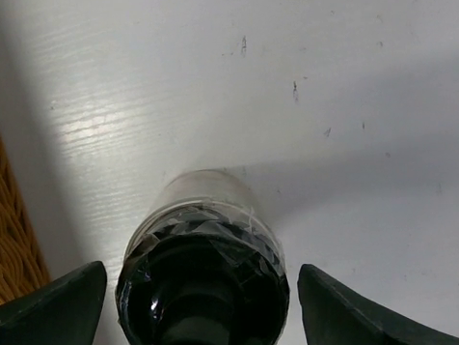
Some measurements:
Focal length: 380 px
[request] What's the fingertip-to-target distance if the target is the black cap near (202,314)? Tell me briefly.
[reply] The black cap near (202,314) sits 54 millimeters from the gripper's fingertips.
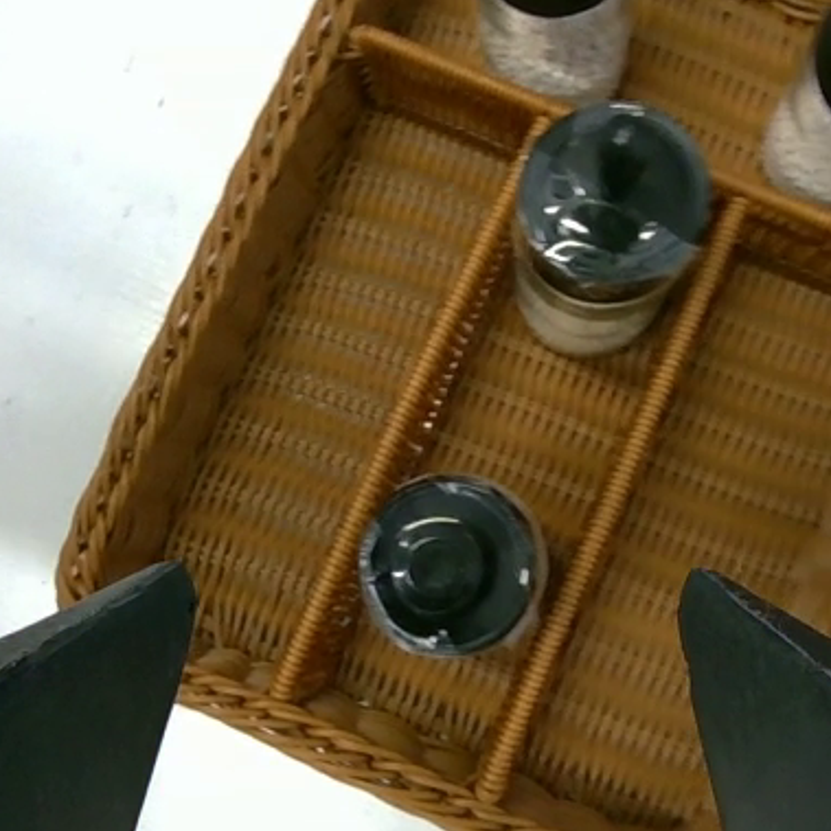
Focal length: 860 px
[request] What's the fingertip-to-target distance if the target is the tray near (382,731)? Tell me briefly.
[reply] The tray near (382,731) sits 223 millimeters from the gripper's fingertips.
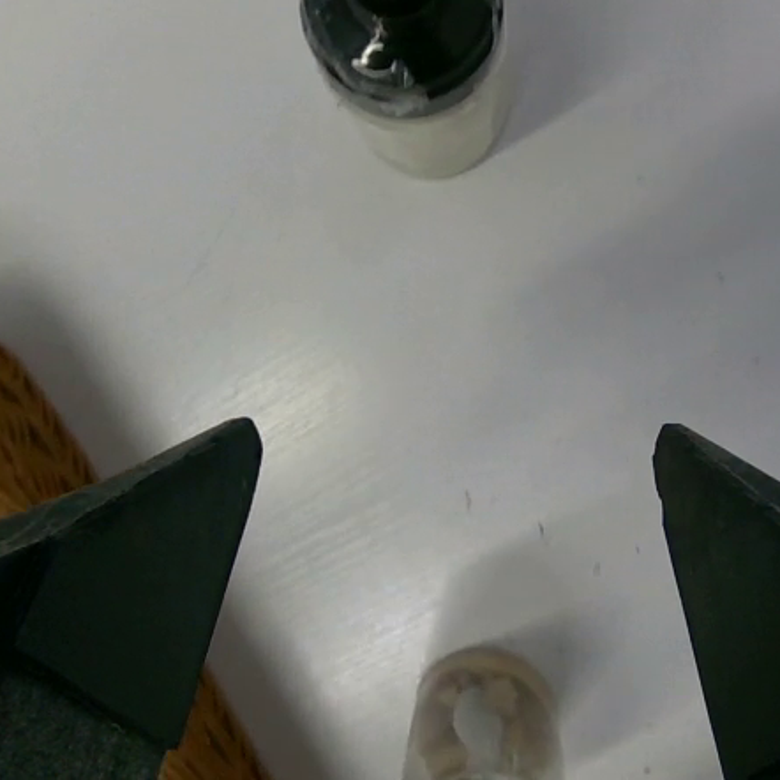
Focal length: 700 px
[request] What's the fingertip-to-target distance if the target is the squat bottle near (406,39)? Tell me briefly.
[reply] The squat bottle near (406,39) sits 110 millimeters from the gripper's fingertips.
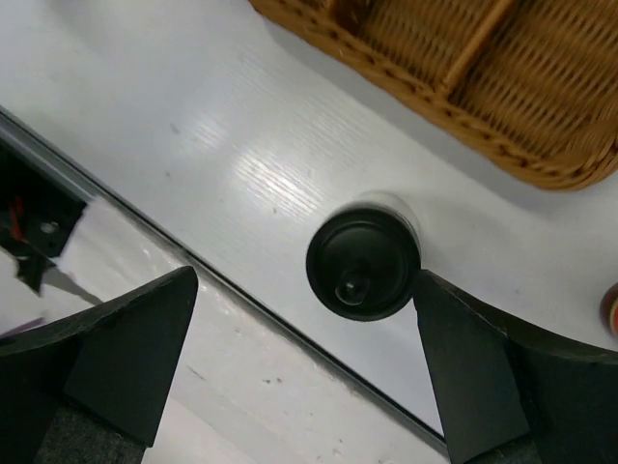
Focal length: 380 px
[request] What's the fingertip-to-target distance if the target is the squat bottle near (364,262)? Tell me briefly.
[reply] The squat bottle near (364,262) sits 49 millimeters from the gripper's fingertips.
